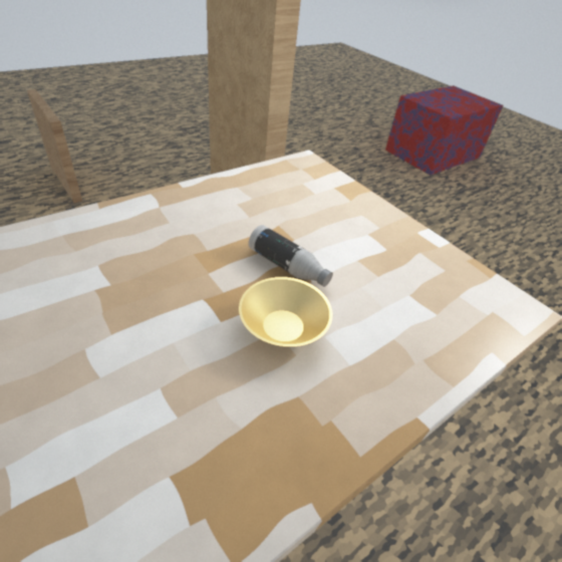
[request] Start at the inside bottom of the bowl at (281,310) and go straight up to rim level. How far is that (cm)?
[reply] 4 centimetres
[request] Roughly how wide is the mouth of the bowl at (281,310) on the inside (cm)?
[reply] 14 centimetres
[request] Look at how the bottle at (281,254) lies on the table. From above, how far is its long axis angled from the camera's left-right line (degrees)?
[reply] 40°
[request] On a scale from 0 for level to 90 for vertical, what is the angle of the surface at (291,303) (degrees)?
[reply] 45°
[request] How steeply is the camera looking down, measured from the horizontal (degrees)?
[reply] 43°
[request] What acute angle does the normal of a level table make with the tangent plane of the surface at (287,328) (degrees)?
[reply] 90°
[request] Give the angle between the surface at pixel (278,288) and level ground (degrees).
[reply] 48°
